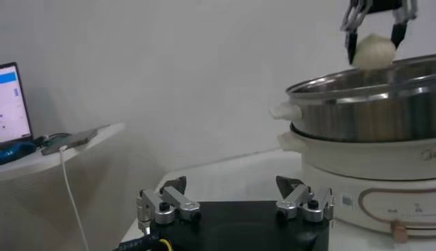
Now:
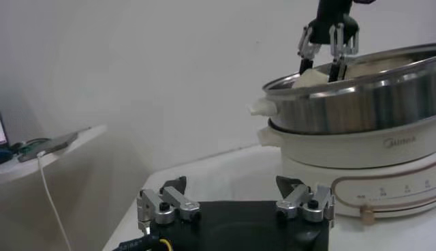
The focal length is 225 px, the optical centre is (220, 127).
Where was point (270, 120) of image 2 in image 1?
[292, 124]
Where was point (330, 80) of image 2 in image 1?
[359, 85]
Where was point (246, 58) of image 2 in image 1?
[267, 60]
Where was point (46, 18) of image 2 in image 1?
[74, 17]
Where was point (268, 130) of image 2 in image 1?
[290, 135]
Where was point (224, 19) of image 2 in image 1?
[246, 20]
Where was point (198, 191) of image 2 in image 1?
[212, 193]
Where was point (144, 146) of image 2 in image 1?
[161, 146]
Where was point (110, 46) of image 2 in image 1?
[132, 46]
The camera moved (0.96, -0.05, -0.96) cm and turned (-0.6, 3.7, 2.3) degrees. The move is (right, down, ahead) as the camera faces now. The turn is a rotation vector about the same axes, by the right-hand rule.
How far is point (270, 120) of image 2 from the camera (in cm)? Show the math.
In image 1: (292, 124)
Lens distortion: small
With the camera's turn undone = (292, 124) rotated by (0.6, -3.7, -2.3) degrees = (276, 119)
Shift in x = 276 - 270 = 6 px, too small to triangulate
Depth by eye ≈ 43.9 cm
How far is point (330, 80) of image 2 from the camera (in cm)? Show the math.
In image 1: (359, 85)
Lens distortion: small
With the camera's turn undone = (359, 85) rotated by (0.6, -3.7, -2.3) degrees = (338, 79)
Shift in x = 338 - 330 = 8 px, too small to triangulate
Depth by eye ≈ 35.7 cm
